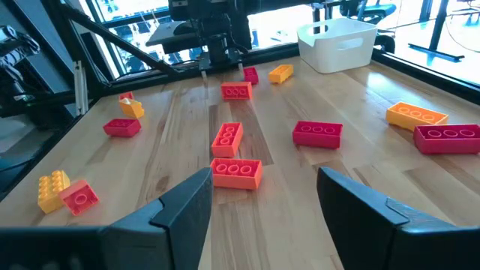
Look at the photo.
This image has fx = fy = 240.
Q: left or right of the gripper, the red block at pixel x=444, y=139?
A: right
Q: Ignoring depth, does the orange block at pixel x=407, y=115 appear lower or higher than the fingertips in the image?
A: higher
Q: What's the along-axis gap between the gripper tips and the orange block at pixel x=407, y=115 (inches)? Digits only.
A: 8.9
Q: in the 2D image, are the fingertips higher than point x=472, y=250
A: yes
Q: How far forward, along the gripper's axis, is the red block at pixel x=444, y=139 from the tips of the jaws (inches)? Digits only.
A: 6.5
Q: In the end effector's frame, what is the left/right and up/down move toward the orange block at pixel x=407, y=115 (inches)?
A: 8.4 right; 1.4 down
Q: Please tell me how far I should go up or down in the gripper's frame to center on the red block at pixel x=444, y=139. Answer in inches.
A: 1.8 down
